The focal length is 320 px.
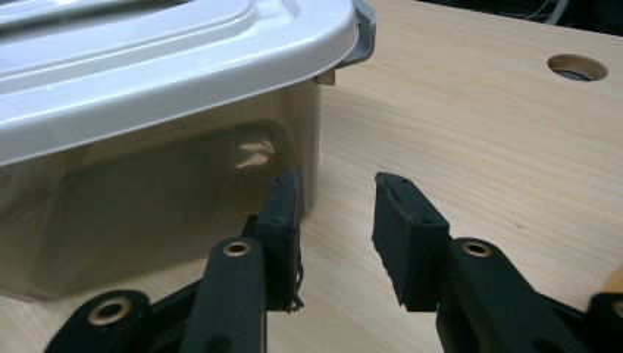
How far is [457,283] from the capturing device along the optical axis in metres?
0.064

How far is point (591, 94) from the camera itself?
0.284 metres

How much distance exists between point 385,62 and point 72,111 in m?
0.303

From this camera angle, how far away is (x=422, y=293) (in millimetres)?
78

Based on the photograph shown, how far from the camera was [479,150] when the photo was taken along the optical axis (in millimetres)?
250

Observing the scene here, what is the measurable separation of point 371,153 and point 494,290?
20.3 cm

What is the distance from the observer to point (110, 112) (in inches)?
4.21

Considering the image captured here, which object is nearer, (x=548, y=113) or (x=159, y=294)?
(x=159, y=294)

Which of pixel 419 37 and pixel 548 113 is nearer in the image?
pixel 548 113

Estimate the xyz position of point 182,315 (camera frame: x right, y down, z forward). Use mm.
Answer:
(-27, 29, 66)

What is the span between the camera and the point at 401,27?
15.42 inches

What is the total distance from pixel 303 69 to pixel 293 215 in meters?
0.070

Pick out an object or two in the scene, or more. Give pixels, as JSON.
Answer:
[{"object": "grey latch", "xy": [360, 37]}]

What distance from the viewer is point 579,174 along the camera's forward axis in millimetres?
228

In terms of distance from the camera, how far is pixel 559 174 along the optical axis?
22.9cm

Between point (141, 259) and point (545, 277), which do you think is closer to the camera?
point (545, 277)

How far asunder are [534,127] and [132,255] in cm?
31.8

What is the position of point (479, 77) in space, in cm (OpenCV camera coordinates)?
(16.6, -9.7, 31.3)
